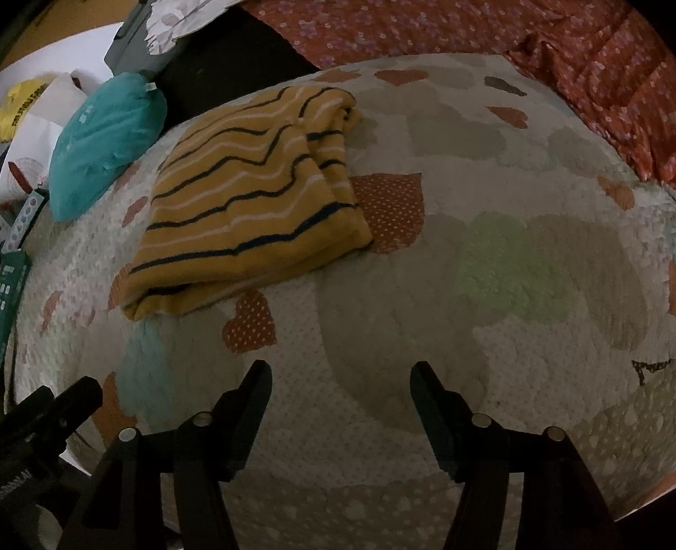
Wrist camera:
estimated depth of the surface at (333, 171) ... 17.7 centimetres
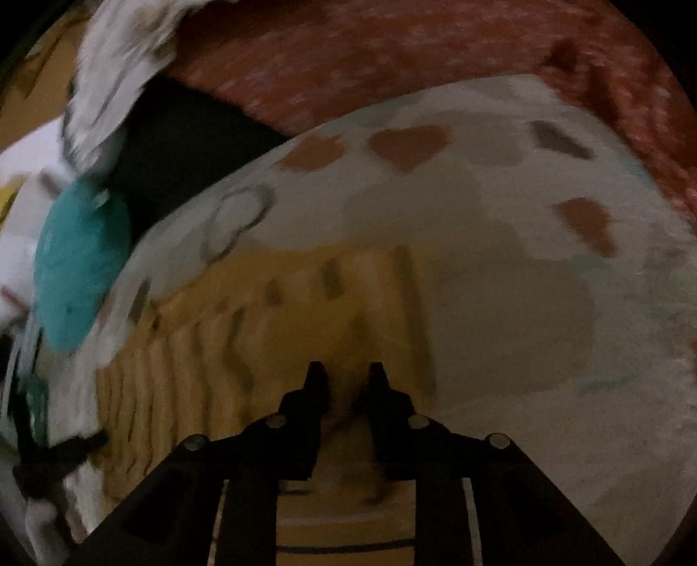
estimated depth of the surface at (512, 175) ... 17.0 centimetres
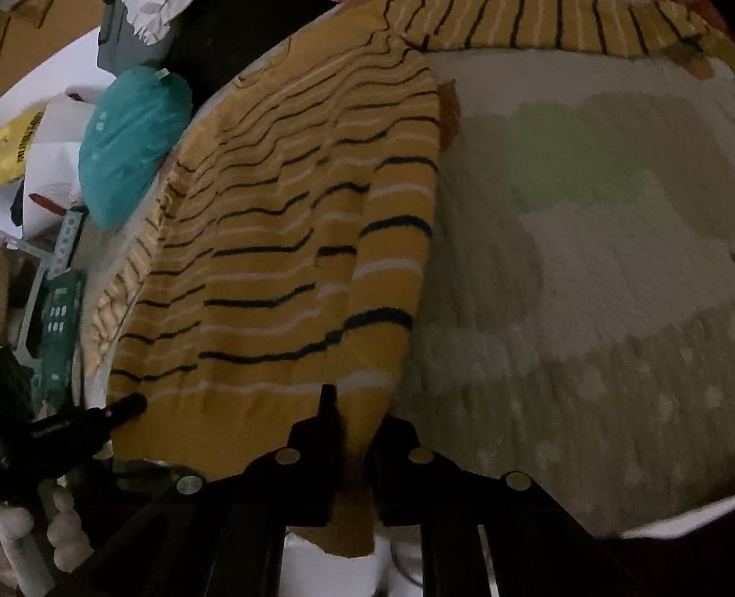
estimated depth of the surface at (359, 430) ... 9.6 centimetres
